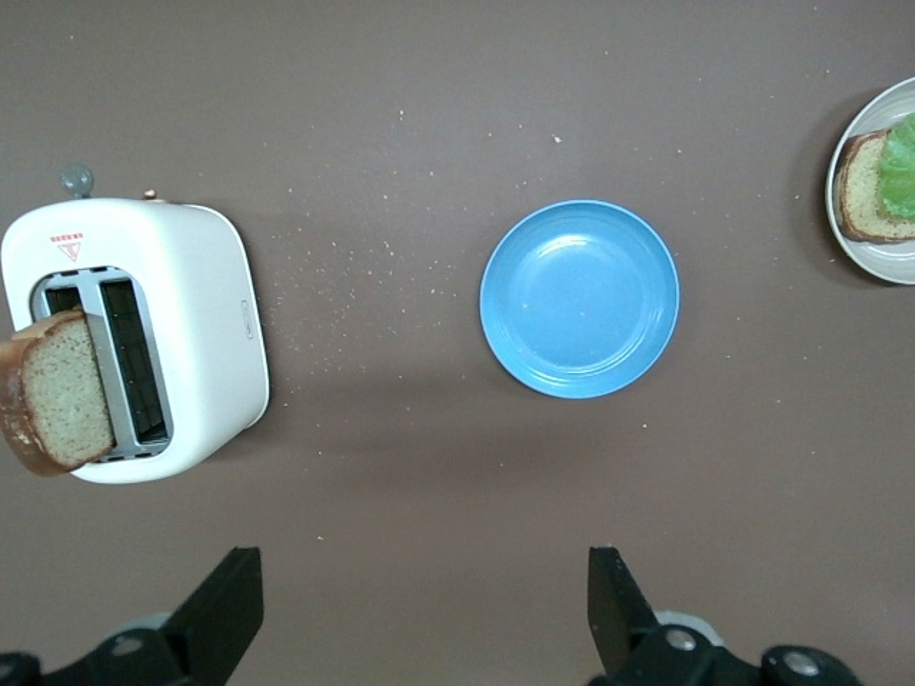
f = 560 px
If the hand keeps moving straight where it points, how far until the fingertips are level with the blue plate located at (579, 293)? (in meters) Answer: The blue plate located at (579, 293): 0.411 m.
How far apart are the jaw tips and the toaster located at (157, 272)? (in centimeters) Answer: It's 34.7 cm.
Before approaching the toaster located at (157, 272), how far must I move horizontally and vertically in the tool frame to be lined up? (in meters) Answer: Shift 0.216 m to the left and 0.097 m up.
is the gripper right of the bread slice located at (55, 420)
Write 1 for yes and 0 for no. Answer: 1
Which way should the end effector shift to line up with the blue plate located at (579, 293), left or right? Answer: Right, as far as I can tell.
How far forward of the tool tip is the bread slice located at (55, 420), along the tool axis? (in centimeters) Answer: Approximately 20.8 cm.
